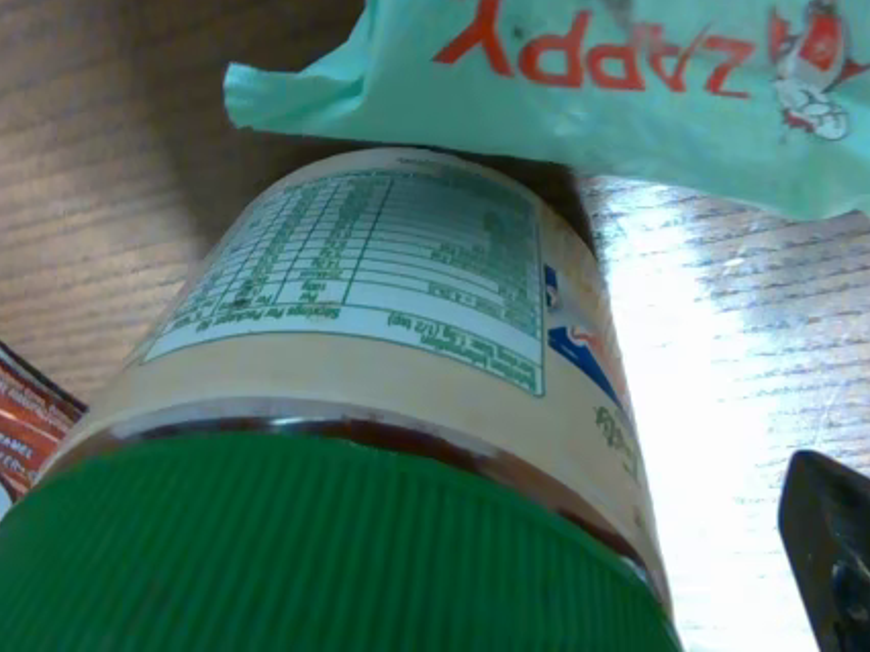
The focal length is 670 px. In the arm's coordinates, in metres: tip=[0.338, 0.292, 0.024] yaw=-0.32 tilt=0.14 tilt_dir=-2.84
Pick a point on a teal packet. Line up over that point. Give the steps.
Teal packet: pixel (809, 66)
Spot straight below the gripper: (464, 379)
Gap right in the image ≈ 0.037 m
Gap up in the image ≈ 0.064 m
Image right, in the arm's axes = (cos(yaw), sin(yaw)) = (cos(-0.32), sin(-0.32)) = (0.949, -0.315)
Image up, in the arm's axes = (-sin(yaw), cos(yaw)) = (0.315, 0.949)
Move = gap right × image right + gap up × image up = 0.037 × (0.949, -0.315) + 0.064 × (0.315, 0.949) = (0.055, 0.049) m
Goal = tip + move = (0.338, 0.292) + (0.055, 0.049) = (0.393, 0.341) m
Length of the move = √(0.055² + 0.049²) = 0.074 m
Lined up to begin with (within 0.02 m)? 0.074 ≥ 0.02, so no
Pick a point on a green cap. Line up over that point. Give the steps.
Green cap: pixel (215, 540)
Spot straight below the gripper: (464, 379)
Gap right in the image ≈ -0.012 m
Gap up in the image ≈ 0.037 m (measured parallel to the ground, though from here the point appears below the landing spot)
Image right, in the arm's axes = (cos(yaw), sin(yaw)) = (cos(-0.32), sin(-0.32)) = (0.949, -0.315)
Image up, in the arm's axes = (-sin(yaw), cos(yaw)) = (0.315, 0.949)
Move = gap right × image right + gap up × image up = -0.012 × (0.949, -0.315) + 0.037 × (0.315, 0.949) = (0.000, 0.039) m
Goal = tip + move = (0.338, 0.292) + (0.000, 0.039) = (0.338, 0.331) m
Length of the move = √(0.000² + 0.039²) = 0.039 m
Lined up to begin with (within 0.02 m)? 0.039 ≥ 0.02, so no
